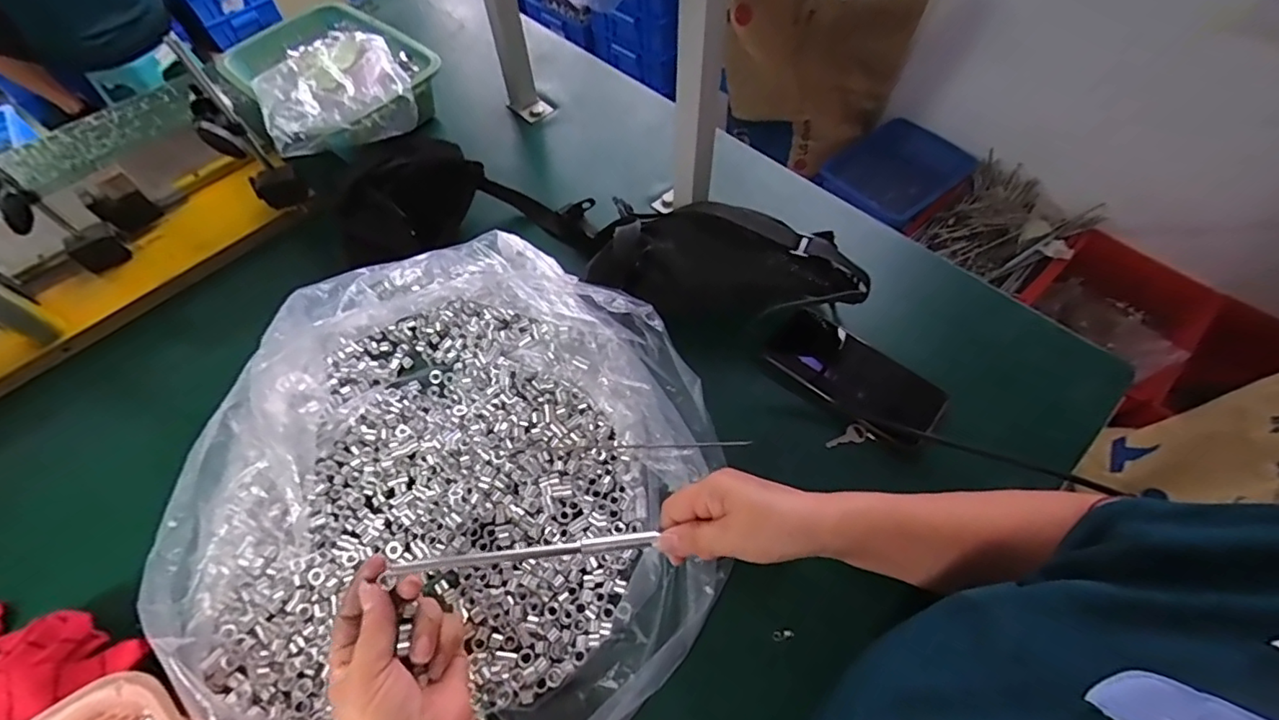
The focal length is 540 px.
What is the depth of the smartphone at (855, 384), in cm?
51.9
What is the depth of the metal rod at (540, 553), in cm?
38.0
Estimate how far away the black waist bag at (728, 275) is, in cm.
53.3
